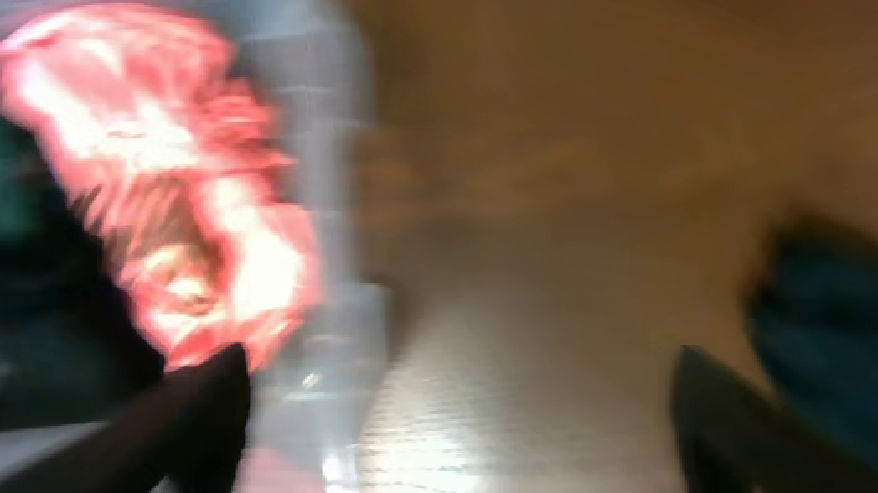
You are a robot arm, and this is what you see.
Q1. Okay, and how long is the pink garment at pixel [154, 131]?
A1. 23.2 cm

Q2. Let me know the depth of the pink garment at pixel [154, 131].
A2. 31.3 cm

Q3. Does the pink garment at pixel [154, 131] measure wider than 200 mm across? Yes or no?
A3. no

